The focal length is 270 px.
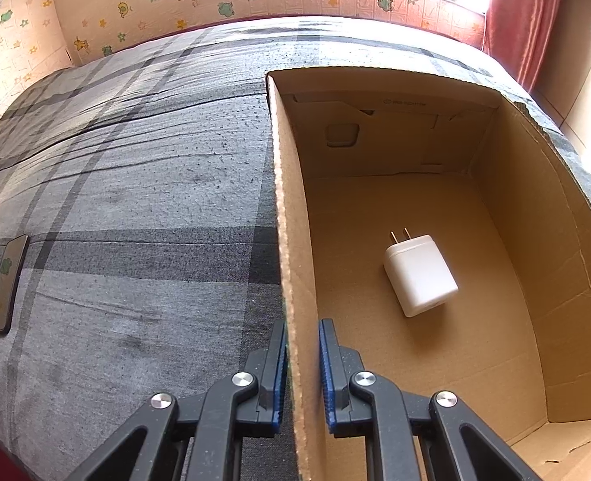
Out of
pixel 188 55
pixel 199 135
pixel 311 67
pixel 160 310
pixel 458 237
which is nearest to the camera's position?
pixel 311 67

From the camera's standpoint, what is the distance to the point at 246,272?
0.676 feet

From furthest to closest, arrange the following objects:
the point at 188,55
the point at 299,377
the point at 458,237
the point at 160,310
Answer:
the point at 188,55
the point at 458,237
the point at 160,310
the point at 299,377

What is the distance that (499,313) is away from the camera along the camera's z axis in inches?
6.79

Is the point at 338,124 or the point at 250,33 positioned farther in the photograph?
the point at 250,33

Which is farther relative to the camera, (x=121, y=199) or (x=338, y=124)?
(x=121, y=199)

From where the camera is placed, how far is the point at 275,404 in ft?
0.227

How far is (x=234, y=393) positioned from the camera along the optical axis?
70mm

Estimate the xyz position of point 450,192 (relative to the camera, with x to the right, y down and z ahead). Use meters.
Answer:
(0.161, -0.053, 0.241)

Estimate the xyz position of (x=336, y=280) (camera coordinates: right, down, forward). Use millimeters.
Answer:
(31, 30, 198)

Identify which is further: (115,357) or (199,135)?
(199,135)

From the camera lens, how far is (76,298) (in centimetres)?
19.2

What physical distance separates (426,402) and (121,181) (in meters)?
0.362

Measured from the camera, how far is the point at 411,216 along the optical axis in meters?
0.226

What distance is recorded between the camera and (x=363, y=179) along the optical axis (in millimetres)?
251

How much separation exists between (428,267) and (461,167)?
0.156 meters

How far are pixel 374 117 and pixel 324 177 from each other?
0.253 feet

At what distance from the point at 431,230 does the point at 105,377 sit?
12.21 inches

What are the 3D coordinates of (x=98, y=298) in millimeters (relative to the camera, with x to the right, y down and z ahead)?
(-183, 50, 193)

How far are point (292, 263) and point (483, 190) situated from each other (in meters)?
0.253

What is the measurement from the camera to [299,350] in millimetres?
76

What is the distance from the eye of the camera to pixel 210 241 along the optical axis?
0.223 m

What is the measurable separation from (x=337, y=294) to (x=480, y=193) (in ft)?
0.652
